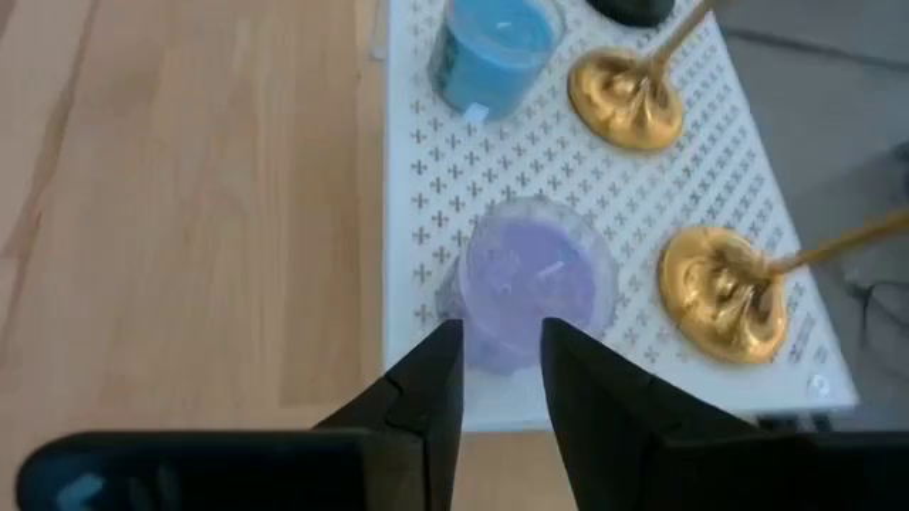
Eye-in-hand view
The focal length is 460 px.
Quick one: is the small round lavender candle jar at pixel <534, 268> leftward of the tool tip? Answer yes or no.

no

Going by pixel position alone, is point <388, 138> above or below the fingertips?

above

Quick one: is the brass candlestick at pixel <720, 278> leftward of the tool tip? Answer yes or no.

no

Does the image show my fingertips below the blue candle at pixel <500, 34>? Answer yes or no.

yes

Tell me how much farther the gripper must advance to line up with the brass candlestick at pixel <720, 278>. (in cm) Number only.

8.8

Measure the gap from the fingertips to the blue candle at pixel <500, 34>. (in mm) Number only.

135

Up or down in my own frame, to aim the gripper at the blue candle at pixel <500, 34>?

up

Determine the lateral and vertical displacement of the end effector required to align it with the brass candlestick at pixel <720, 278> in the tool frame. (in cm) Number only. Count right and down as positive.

10.5, 2.3

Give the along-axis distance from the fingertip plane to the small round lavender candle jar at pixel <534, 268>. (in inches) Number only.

1.5

